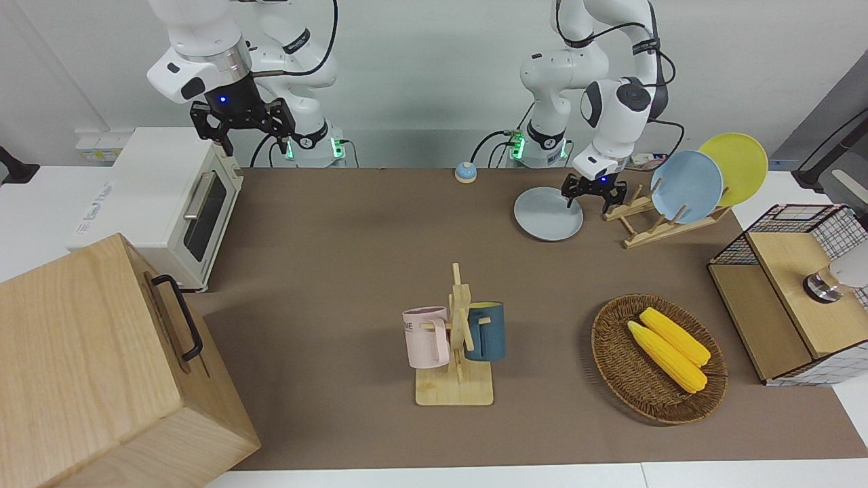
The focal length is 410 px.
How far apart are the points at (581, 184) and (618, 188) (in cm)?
9.0
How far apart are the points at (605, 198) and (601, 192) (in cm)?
2.8
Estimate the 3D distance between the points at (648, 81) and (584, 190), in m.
0.278
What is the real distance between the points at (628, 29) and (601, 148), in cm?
27.1
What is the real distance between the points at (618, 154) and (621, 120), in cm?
8.7
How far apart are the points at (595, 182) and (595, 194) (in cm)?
7.0
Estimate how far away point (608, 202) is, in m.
1.074
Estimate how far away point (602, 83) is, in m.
0.933
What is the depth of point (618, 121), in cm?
86.1
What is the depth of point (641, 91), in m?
0.853
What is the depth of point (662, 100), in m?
0.921
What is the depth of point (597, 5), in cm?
89.1
